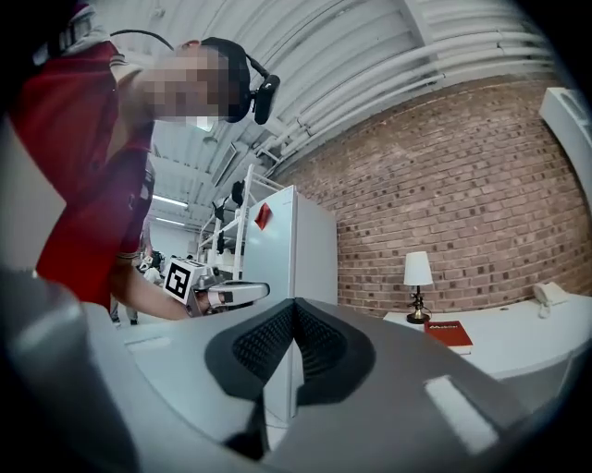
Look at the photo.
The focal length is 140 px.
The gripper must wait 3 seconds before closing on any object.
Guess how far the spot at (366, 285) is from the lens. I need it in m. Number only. 0.94
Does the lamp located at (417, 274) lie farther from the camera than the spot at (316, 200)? no
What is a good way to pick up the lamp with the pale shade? Grip its base or stem, not the shade
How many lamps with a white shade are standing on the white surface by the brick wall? Just one
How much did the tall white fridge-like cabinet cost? The photo can't show what it cost, so I can't tell.
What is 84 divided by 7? It is 12
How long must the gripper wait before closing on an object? It must wait 3 seconds before closing.
